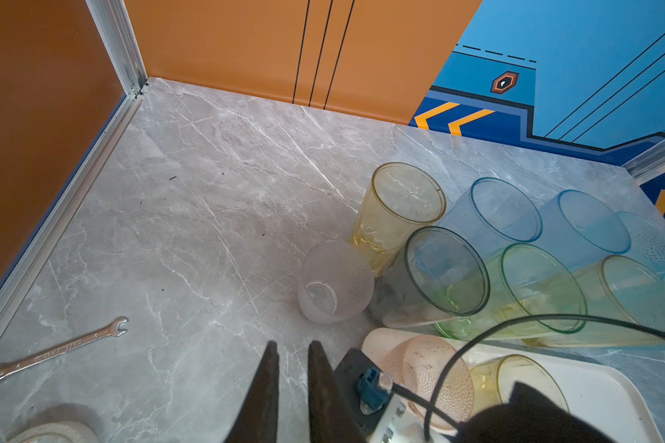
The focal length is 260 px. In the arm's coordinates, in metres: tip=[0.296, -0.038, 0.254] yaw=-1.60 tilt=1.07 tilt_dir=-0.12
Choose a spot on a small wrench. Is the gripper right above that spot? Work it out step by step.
Small wrench: at (2, 370)
Where the gripper would land: (257, 384)
Offset right in the image ≈ -0.261 m
Offset up in the image ≈ 0.012 m
Image right, in the arm's axes = (cos(yaw), sin(yaw)) = (cos(-1.60), sin(-1.60)) = (-0.029, -1.000)
Image up, in the arm's axes = (-sin(yaw), cos(yaw)) = (1.000, -0.029)
Move = offset right × image right + offset up × image up = -0.261 × (-0.029, -1.000) + 0.012 × (1.000, -0.029) = (0.020, 0.261) m
Target = tip + move = (0.296, -0.038) + (0.020, 0.261) = (0.316, 0.223) m
Length of the move = √(0.020² + 0.261²) = 0.262 m
Lined up (within 0.02 m)? 0.262 ≥ 0.02, so no
